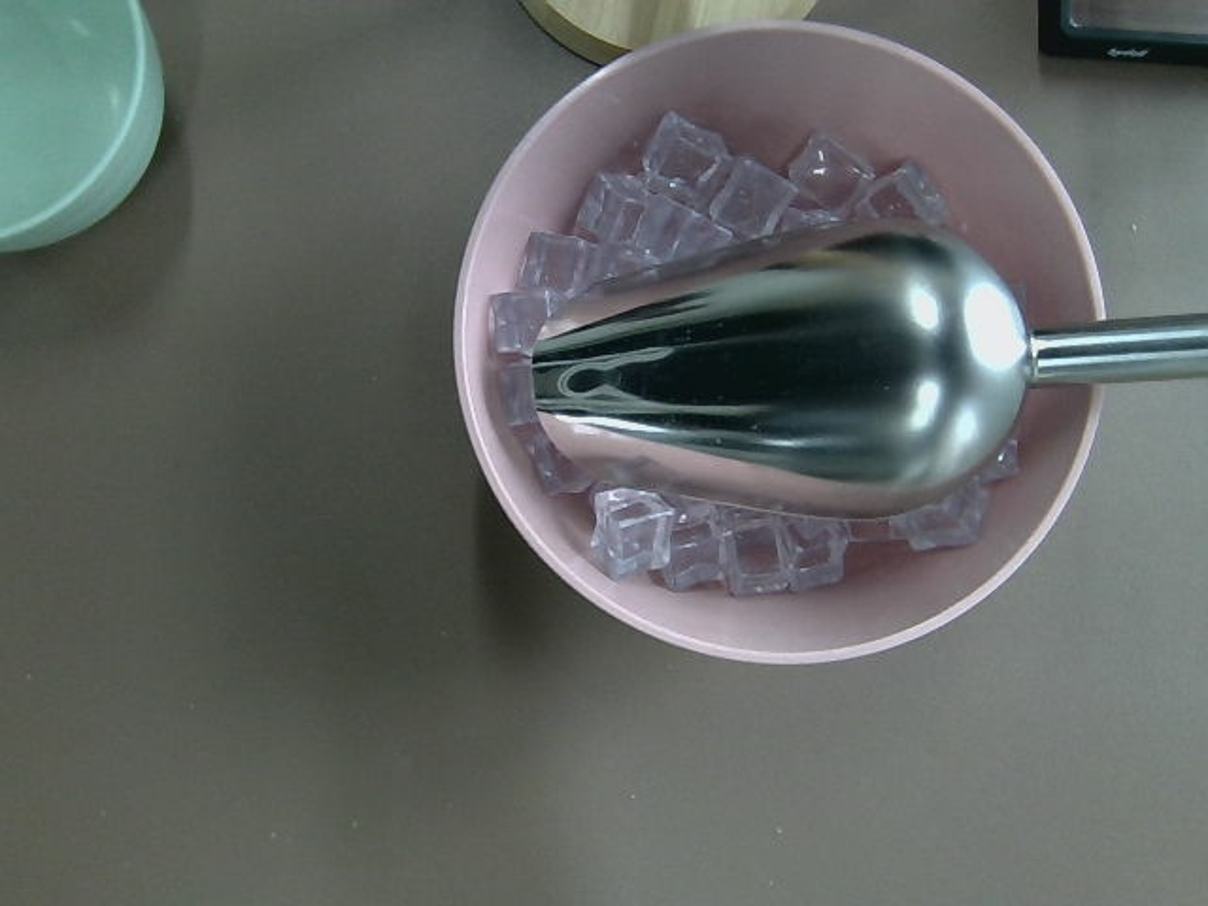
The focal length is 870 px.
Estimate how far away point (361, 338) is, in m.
0.365
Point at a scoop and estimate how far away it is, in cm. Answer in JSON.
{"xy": [833, 372], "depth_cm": 25.4}
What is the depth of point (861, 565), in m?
0.311
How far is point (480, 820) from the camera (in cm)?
35.0
